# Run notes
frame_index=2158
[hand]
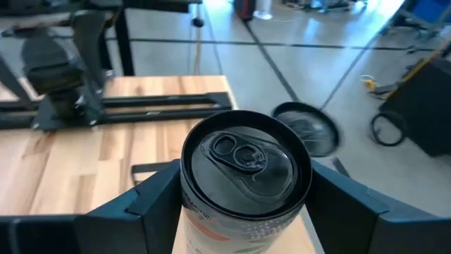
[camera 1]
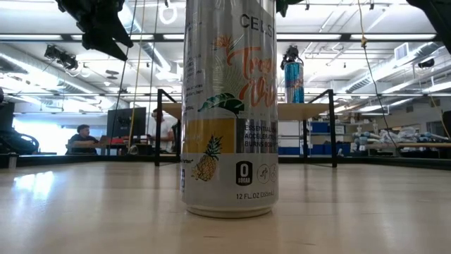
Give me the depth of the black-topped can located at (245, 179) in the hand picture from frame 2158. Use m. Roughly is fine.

0.09 meters from the camera.

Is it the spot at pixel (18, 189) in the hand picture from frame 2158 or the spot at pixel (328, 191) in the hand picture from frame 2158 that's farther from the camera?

The spot at pixel (18, 189) in the hand picture from frame 2158, I'd say.

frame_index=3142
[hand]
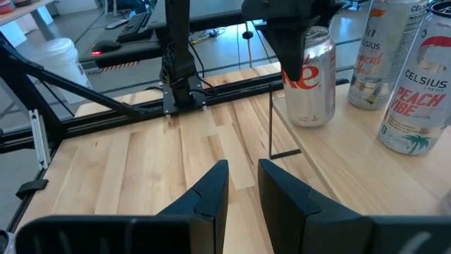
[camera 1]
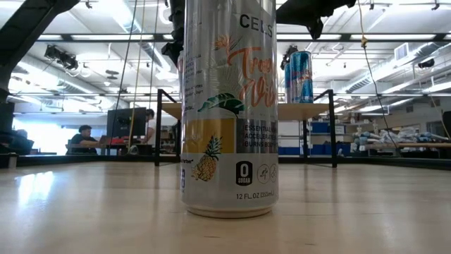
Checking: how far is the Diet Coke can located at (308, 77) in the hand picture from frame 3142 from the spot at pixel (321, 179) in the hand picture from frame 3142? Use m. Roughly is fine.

Around 0.12 meters.

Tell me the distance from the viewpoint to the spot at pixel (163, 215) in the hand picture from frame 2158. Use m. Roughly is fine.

Its depth is about 0.08 meters.

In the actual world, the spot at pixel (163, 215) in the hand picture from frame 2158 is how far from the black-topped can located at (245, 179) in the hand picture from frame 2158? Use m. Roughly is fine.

I'd say 0.03 meters.

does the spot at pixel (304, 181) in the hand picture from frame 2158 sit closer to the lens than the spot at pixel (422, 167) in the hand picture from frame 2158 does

yes

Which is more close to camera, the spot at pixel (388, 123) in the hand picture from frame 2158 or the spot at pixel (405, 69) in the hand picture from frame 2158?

The nearer one is the spot at pixel (388, 123) in the hand picture from frame 2158.

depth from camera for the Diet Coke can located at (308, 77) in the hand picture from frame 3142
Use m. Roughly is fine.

The depth is 0.27 meters.

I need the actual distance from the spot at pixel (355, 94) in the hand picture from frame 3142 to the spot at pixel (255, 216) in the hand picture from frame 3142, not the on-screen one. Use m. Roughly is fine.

I get 0.26 meters.

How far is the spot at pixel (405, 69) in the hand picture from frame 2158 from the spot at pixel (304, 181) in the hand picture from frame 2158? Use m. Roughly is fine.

About 3.77 meters, straight-line.

